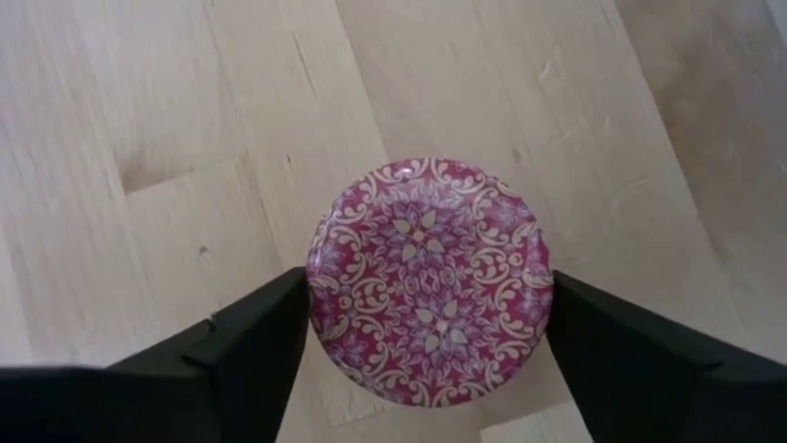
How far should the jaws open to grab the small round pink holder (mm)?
59
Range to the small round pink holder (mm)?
99
